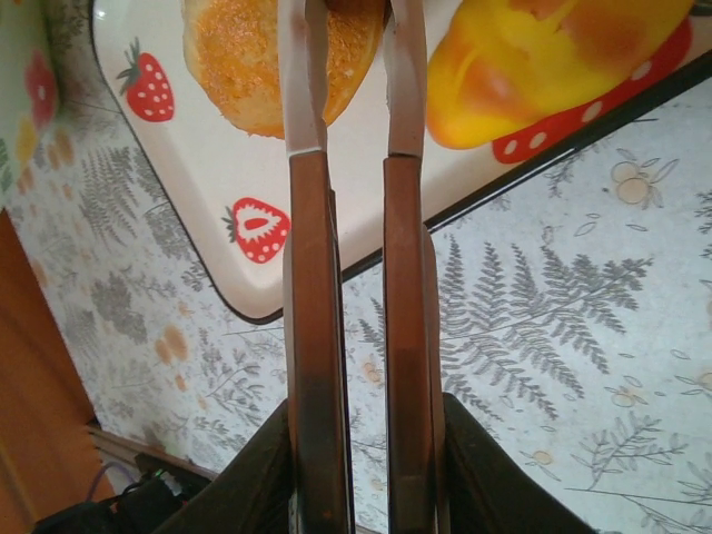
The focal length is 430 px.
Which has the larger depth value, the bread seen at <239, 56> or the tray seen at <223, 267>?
the tray
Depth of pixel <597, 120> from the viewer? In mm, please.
approximately 147 mm
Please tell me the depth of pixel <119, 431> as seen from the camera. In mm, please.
approximately 661 mm
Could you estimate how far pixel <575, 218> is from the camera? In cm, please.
approximately 17.5 cm
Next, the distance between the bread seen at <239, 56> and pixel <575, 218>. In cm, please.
approximately 13.9 cm
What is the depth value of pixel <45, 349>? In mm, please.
approximately 723 mm
